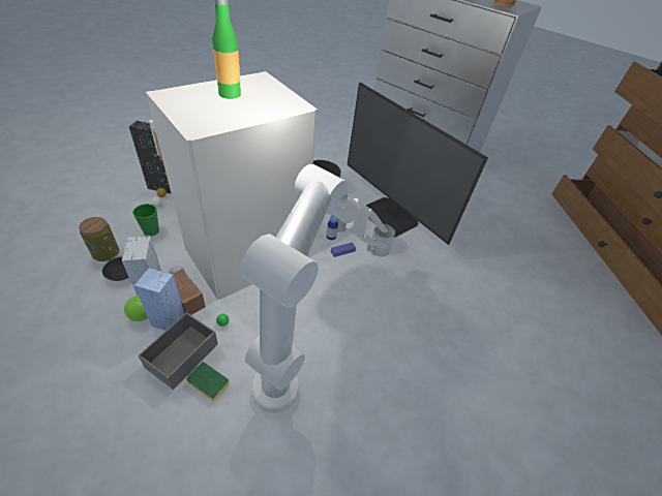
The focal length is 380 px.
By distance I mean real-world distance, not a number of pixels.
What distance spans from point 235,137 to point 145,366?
67.6cm

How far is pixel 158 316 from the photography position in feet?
3.668

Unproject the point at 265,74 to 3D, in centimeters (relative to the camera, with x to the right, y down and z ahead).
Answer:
(-19.7, -52.0, 114.3)

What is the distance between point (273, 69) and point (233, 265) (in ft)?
6.449

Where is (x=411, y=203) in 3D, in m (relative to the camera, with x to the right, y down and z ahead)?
(0.316, -0.177, 1.502)

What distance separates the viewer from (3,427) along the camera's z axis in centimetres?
94.1

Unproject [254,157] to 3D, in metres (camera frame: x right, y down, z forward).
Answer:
(-0.197, -0.235, 0.989)

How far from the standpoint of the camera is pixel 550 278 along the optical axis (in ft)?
4.875

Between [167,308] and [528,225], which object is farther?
[528,225]

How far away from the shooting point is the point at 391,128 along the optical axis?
4.704 ft

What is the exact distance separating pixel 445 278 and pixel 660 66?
3.836 ft

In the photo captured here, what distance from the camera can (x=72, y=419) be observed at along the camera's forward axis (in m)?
0.969

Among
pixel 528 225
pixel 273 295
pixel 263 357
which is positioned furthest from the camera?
pixel 528 225

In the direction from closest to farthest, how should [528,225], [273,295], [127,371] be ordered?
[273,295]
[127,371]
[528,225]

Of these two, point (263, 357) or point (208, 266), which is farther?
point (208, 266)

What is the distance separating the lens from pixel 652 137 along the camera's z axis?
1482 millimetres

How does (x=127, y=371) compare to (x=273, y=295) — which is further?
(x=127, y=371)

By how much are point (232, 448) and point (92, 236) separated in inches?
32.06

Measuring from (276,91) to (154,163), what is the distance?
723mm

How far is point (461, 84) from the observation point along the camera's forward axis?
1728mm

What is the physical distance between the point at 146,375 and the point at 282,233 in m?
0.637

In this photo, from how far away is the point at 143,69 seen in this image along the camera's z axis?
2.465 m

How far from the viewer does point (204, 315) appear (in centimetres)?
121.9
